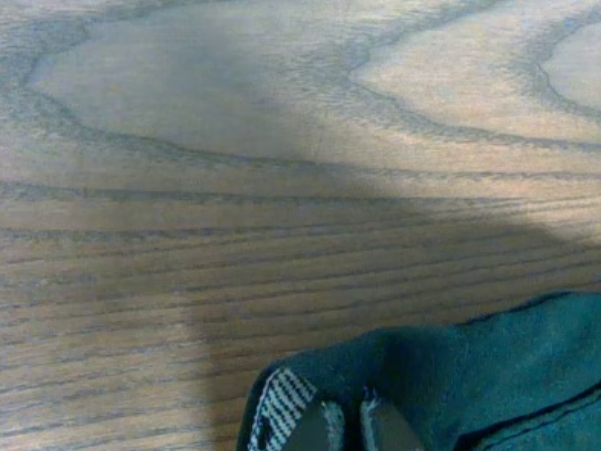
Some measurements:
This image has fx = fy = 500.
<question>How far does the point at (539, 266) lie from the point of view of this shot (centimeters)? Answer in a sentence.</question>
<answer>In camera coordinates, the point at (539, 266) has a depth of 19.0cm.</answer>
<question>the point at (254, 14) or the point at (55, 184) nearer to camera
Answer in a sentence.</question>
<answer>In the depth comparison of the point at (254, 14) and the point at (55, 184), the closer one is the point at (55, 184).</answer>
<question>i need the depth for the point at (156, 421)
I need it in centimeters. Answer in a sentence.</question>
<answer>The point at (156, 421) has a depth from the camera of 15.7cm.</answer>
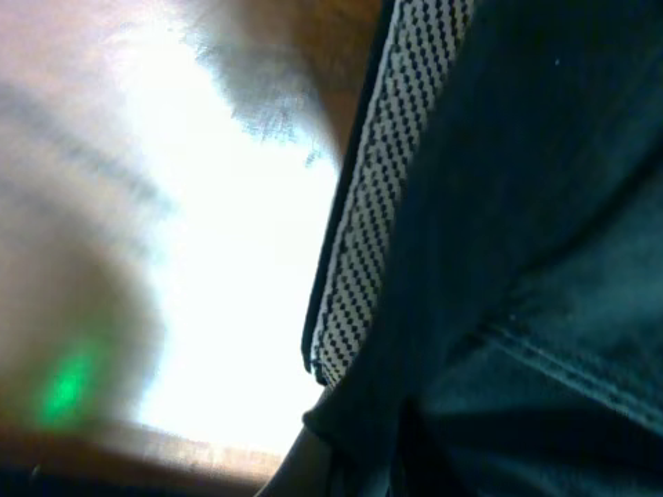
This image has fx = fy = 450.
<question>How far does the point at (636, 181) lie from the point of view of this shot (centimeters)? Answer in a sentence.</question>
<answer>In camera coordinates, the point at (636, 181) has a depth of 10.1cm.</answer>
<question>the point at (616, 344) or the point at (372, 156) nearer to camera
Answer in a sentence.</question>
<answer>In the depth comparison of the point at (616, 344) and the point at (372, 156), the closer one is the point at (372, 156).</answer>
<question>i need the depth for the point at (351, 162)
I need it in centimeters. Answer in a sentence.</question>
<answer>The point at (351, 162) has a depth from the camera of 9.7cm.</answer>
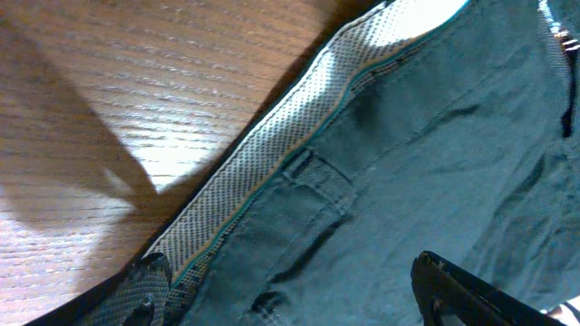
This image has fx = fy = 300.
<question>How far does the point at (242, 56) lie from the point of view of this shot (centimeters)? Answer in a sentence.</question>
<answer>In camera coordinates, the point at (242, 56) has a depth of 9.2cm.</answer>
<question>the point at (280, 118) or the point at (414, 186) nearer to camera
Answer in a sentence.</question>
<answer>In the depth comparison of the point at (280, 118) and the point at (414, 186), the closer one is the point at (280, 118).</answer>
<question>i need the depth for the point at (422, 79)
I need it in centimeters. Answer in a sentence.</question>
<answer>The point at (422, 79) has a depth from the camera of 12.4cm.</answer>
